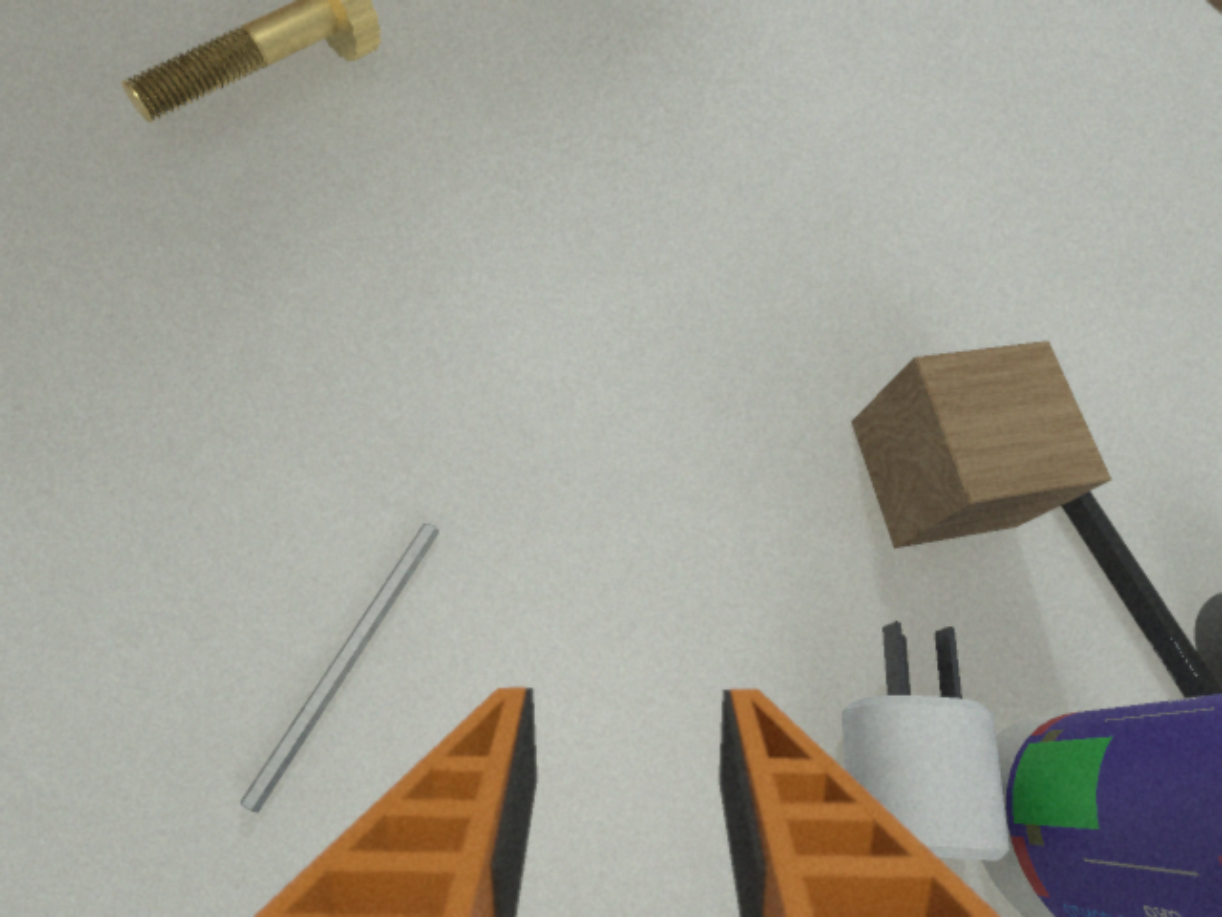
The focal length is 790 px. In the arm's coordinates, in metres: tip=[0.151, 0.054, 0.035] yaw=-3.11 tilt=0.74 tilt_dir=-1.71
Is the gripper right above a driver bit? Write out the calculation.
Driver bit: pixel (338, 671)
Going straight down, the gripper lands at: (577, 754)
Error right in the image ≈ -0.054 m
Error up in the image ≈ 0.016 m
Image right, in the arm's axes = (cos(yaw), sin(yaw)) = (cos(-3.11), sin(-3.11)) = (-1.000, -0.032)
Image up, in the arm's axes = (-sin(yaw), cos(yaw)) = (0.032, -1.000)
Move = error right · image right + error up · image up = -0.054 · (-1.000, -0.032) + 0.016 · (0.032, -1.000) = (0.055, -0.014) m
Goal = tip + move = (0.151, 0.054) + (0.055, -0.014) = (0.206, 0.040) m
Distance to move = √(0.055² + (-0.014)²) = 0.057 m
Lined up (within 0.02 m)? 0.057 ≥ 0.02, so no
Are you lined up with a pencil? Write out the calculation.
Pencil: pixel (1140, 598)
Going straight down, the gripper lands at: (577, 754)
Error right in the image ≈ 0.146 m
Error up in the image ≈ 0.040 m
Image right, in the arm's axes = (cos(yaw), sin(yaw)) = (cos(-3.11), sin(-3.11)) = (-1.000, -0.032)
Image up, in the arm's axes = (-sin(yaw), cos(yaw)) = (0.032, -1.000)
Move = error right · image right + error up · image up = 0.146 · (-1.000, -0.032) + 0.040 · (0.032, -1.000) = (-0.145, -0.045) m
Goal = tip + move = (0.151, 0.054) + (-0.145, -0.045) = (0.006, 0.009) m
Distance to move = √((-0.145)² + (-0.045)²) = 0.152 m
Lined up (within 0.02 m)? 0.152 ≥ 0.02, so no
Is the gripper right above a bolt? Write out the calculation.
Bolt: pixel (252, 50)
Going straight down, the gripper lands at: (577, 754)
Error right in the image ≈ -0.099 m
Error up in the image ≈ 0.185 m
Image right, in the arm's axes = (cos(yaw), sin(yaw)) = (cos(-3.11), sin(-3.11)) = (-1.000, -0.032)
Image up, in the arm's axes = (-sin(yaw), cos(yaw)) = (0.032, -1.000)
Move = error right · image right + error up · image up = -0.099 · (-1.000, -0.032) + 0.185 · (0.032, -1.000) = (0.105, -0.182) m
Goal = tip + move = (0.151, 0.054) + (0.105, -0.182) = (0.256, -0.128) m
Distance to move = √(0.105² + (-0.182)²) = 0.210 m
Lined up (within 0.02 m)? 0.210 ≥ 0.02, so no
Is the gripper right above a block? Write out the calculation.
Block: pixel (976, 444)
Going straight down, the gripper lands at: (577, 754)
Error right in the image ≈ 0.087 m
Error up in the image ≈ 0.067 m
Image right, in the arm's axes = (cos(yaw), sin(yaw)) = (cos(-3.11), sin(-3.11)) = (-1.000, -0.032)
Image up, in the arm's axes = (-sin(yaw), cos(yaw)) = (0.032, -1.000)
Move = error right · image right + error up · image up = 0.087 · (-1.000, -0.032) + 0.067 · (0.032, -1.000) = (-0.085, -0.070) m
Goal = tip + move = (0.151, 0.054) + (-0.085, -0.070) = (0.066, -0.016) m
Distance to move = √((-0.085)² + (-0.070)²) = 0.110 m
Lined up (within 0.02 m)? 0.110 ≥ 0.02, so no
